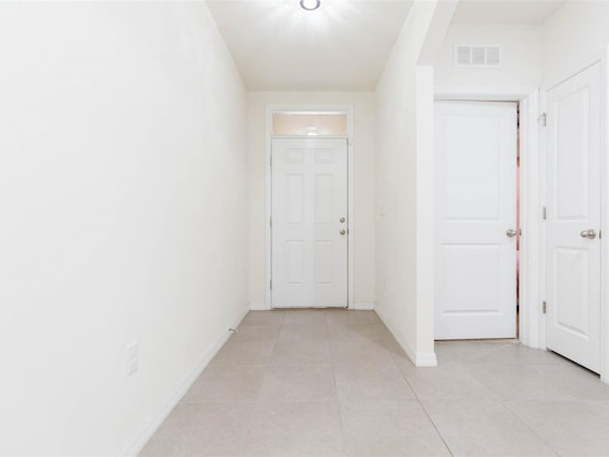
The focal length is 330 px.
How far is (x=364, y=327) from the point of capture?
10.2ft

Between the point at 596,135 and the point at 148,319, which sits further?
the point at 596,135

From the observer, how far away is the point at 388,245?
10.2 feet

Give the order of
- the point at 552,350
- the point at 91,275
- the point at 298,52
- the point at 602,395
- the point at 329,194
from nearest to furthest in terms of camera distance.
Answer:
the point at 91,275 → the point at 602,395 → the point at 552,350 → the point at 298,52 → the point at 329,194

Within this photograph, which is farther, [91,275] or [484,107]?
[484,107]

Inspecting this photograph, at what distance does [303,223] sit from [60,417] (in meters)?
3.06

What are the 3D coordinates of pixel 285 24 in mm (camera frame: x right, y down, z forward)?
(-142, -1570, 2550)

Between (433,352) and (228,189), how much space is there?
208cm

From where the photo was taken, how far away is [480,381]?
1978mm

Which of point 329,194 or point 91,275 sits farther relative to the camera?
point 329,194

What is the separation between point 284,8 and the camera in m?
2.36

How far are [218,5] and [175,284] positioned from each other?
6.38 feet

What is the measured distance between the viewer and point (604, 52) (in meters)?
1.97

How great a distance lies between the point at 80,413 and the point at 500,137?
10.2ft

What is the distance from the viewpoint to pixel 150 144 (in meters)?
1.52

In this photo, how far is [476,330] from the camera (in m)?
2.71

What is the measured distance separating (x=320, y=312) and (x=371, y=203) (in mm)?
1387

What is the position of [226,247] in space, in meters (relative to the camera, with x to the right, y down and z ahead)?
(-0.67, 0.16, 2.87)

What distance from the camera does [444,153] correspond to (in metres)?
2.67

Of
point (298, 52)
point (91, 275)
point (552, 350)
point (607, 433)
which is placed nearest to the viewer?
point (91, 275)

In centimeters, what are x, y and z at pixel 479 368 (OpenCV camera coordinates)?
(116, 93, 216)

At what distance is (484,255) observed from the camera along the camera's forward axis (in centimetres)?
269

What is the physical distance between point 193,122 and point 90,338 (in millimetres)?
1391
